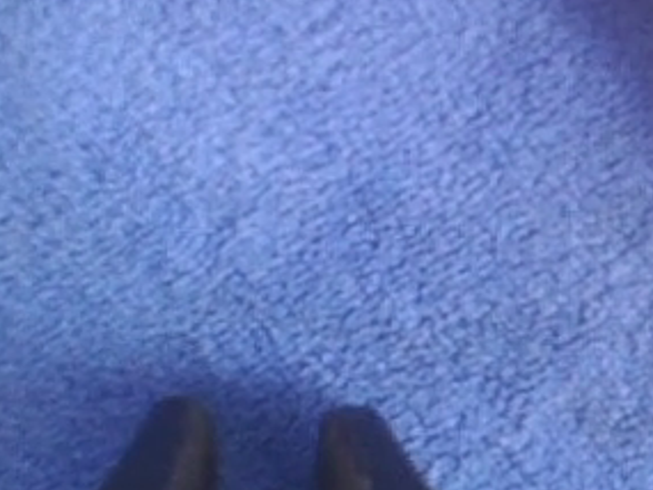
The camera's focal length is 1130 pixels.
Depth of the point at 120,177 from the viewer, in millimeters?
~102 millimeters.

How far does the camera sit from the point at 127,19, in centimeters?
~9.8 centimeters.

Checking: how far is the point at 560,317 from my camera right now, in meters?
~0.111 meters.

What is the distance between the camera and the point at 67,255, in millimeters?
~103 millimeters.

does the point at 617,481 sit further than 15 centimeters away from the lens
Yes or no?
No.

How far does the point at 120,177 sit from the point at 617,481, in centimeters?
~5.8 centimeters.

